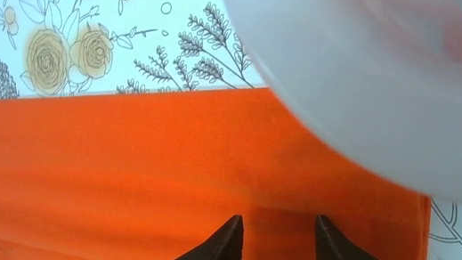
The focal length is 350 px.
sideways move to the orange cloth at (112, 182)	Left by 9.4 centimetres.
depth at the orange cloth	19.6 centimetres.
